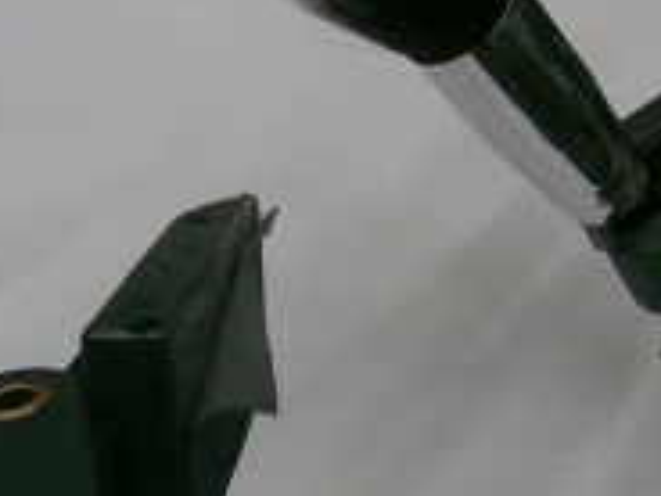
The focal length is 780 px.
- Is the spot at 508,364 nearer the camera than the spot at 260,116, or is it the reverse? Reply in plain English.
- In the depth comparison of the spot at 508,364 and the spot at 260,116, the closer one is the spot at 508,364.
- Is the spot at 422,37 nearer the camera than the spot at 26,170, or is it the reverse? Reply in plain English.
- In the depth comparison of the spot at 422,37 and the spot at 26,170, the closer one is the spot at 422,37.
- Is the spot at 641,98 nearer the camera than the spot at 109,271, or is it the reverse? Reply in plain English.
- In the depth comparison of the spot at 641,98 and the spot at 109,271, the closer one is the spot at 109,271.
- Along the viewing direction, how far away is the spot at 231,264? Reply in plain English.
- The camera sees the spot at 231,264 at a depth of 90 millimetres.
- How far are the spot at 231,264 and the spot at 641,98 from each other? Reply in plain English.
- Measured point to point, the spot at 231,264 and the spot at 641,98 are 298 millimetres apart.
